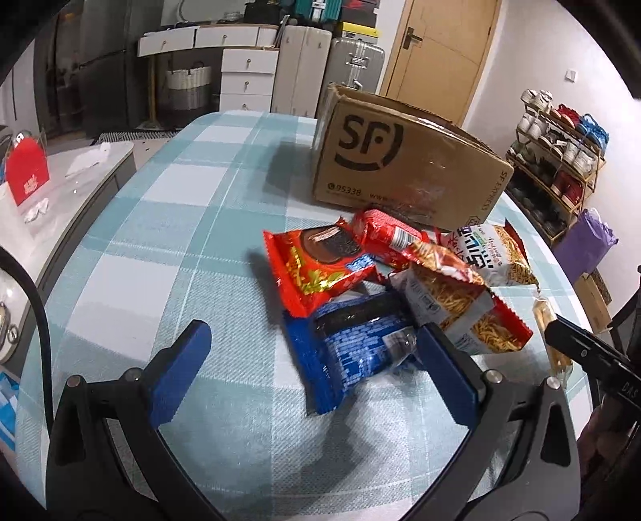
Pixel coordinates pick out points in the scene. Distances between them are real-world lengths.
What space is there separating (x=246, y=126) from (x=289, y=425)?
1.649 ft

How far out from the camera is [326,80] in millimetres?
1551

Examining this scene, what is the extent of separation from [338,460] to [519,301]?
1.032 ft

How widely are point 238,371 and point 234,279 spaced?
0.079m

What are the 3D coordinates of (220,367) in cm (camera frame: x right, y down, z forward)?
(-6.4, 7.9, 14.4)

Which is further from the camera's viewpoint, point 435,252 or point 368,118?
point 368,118

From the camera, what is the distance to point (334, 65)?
4.797ft

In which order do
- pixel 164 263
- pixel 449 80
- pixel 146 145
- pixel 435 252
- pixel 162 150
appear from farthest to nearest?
pixel 449 80 → pixel 146 145 → pixel 162 150 → pixel 164 263 → pixel 435 252

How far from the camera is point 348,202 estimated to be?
0.945ft

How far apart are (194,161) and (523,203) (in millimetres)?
2302

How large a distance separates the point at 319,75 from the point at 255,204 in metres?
1.733

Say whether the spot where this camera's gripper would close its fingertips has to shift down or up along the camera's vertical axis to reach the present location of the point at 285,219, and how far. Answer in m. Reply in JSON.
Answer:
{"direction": "up", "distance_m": 0.069}

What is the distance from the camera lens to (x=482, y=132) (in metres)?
2.222

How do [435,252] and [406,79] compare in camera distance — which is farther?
[406,79]

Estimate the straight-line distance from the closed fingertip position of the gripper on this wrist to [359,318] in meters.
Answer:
0.043

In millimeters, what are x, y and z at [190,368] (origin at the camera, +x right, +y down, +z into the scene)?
(-50, 47, 81)

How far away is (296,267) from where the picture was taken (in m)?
0.179

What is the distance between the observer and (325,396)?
5.22 inches

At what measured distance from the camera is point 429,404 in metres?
0.147

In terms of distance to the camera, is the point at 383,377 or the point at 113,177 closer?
the point at 383,377

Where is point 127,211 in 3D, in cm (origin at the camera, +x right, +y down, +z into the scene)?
(-22.0, -4.7, 22.3)

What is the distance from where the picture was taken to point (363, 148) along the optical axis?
0.781 ft

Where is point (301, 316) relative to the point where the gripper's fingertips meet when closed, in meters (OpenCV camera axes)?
(-0.009, 0.009, 0.030)

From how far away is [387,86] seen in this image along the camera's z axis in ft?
7.014

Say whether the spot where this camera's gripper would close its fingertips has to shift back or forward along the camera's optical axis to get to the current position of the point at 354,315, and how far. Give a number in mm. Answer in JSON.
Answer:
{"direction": "forward", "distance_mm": 30}

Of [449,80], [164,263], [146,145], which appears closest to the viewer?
[164,263]

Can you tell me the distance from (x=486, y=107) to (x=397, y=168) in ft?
10.526
